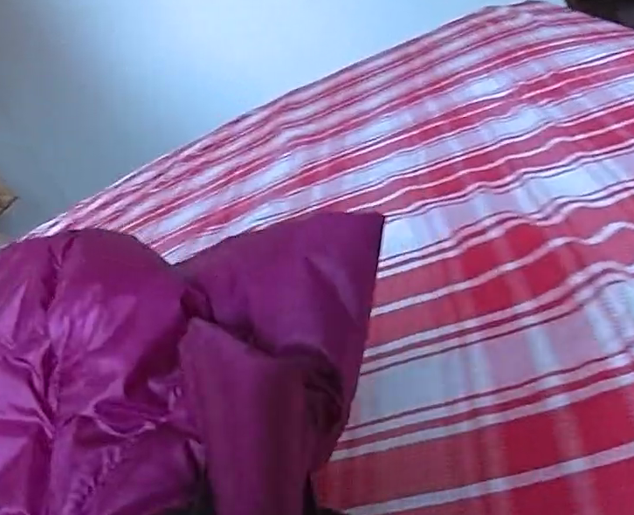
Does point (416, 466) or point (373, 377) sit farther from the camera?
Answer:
point (373, 377)
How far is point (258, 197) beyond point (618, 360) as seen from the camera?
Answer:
44.7 cm
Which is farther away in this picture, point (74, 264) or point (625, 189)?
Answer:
point (625, 189)
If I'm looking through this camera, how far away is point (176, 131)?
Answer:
220.4 cm
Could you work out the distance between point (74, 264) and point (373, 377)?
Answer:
21.0 cm
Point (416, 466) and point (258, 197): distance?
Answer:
49.4 cm
